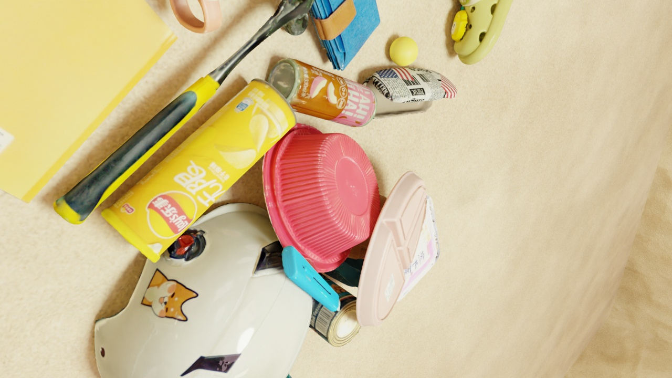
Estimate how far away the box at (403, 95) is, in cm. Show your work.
Opposite edges: (374, 95), (454, 85)
Physical size across the line of sight ≈ 11.6 cm
Apparent size = √((454 - 374)² + (95 - 85)²) = 81 px
Focal length ≈ 480 px
Depth = focal length · physical size / apparent size = 480 · 11.6 / 81 = 68.7 cm
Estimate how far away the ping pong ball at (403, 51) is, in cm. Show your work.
Opposite edges: (403, 36), (403, 66)
Physical size across the line of sight ≈ 4.3 cm
Apparent size = 66 - 36 = 30 px
Depth = focal length · physical size / apparent size = 480 · 4.3 / 30 = 68.8 cm
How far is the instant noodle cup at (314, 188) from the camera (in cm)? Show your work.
Opposite edges: (317, 130), (318, 272)
Physical size across the line of sight ≈ 17.5 cm
Apparent size = √((318 - 317)² + (272 - 130)²) = 142 px
Depth = focal length · physical size / apparent size = 480 · 17.5 / 142 = 59.2 cm
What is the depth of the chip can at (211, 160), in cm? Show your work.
Opposite edges: (126, 240), (276, 91)
Physical size across the line of sight ≈ 22.2 cm
Apparent size = √((276 - 126)² + (240 - 91)²) = 211 px
Depth = focal length · physical size / apparent size = 480 · 22.2 / 211 = 50.5 cm
